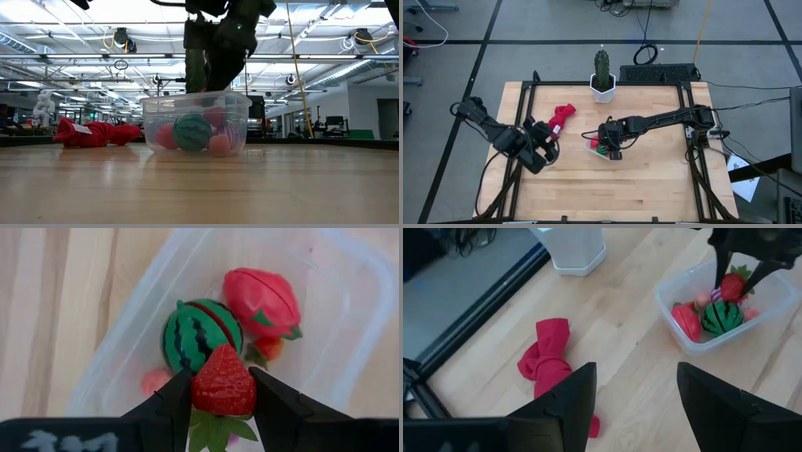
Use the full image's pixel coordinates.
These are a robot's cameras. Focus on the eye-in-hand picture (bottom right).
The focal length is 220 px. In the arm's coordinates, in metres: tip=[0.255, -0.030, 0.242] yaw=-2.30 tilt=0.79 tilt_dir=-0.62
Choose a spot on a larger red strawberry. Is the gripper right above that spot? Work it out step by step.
Larger red strawberry: pixel (732, 285)
Where the gripper would land: (644, 416)
Offset right in the image ~ 0.129 m
Offset up in the image ~ 0.161 m
Image right, in the arm's axes = (cos(yaw), sin(yaw)) = (cos(-2.30), sin(-2.30)) = (-0.666, -0.746)
Image up, in the arm's axes = (-sin(yaw), cos(yaw)) = (0.746, -0.666)
Move = offset right * image right + offset up * image up = 0.129 * (-0.666, -0.746) + 0.161 * (0.746, -0.666) = (0.034, -0.203) m
New position = tip + move = (0.255, -0.030) + (0.034, -0.203) = (0.289, -0.233) m
Length of the move = sqrt(0.034**2 + (-0.203)**2) = 0.206 m
Lined up (within 0.02 m)? 0.206 >= 0.02, so no
